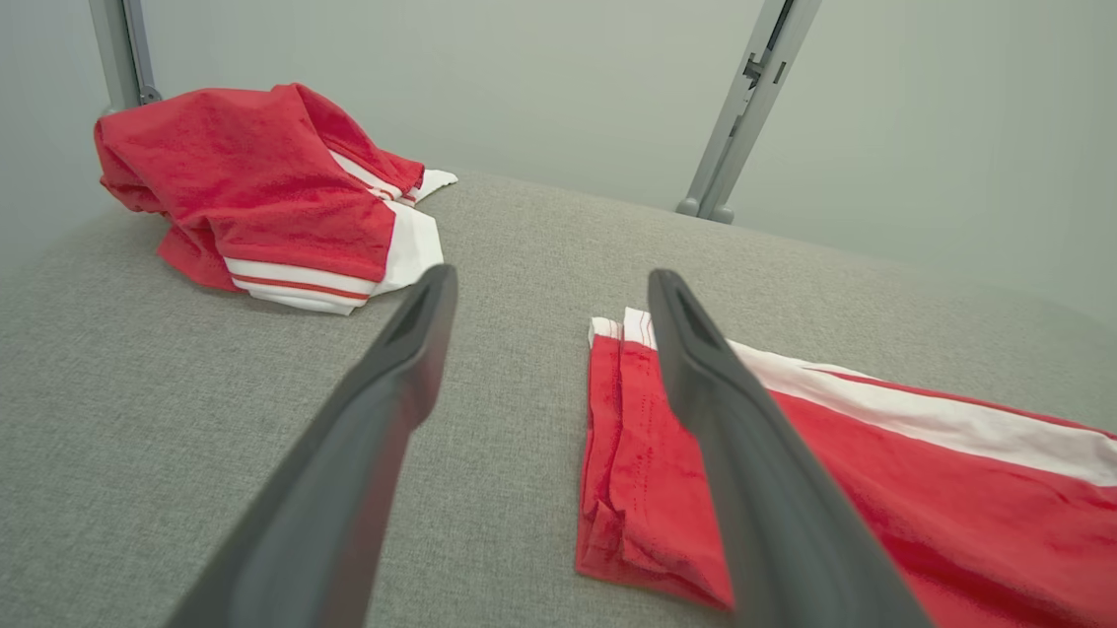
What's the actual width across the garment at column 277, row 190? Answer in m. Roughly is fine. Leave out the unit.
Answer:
0.12
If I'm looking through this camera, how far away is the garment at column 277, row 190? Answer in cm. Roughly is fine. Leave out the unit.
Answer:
27
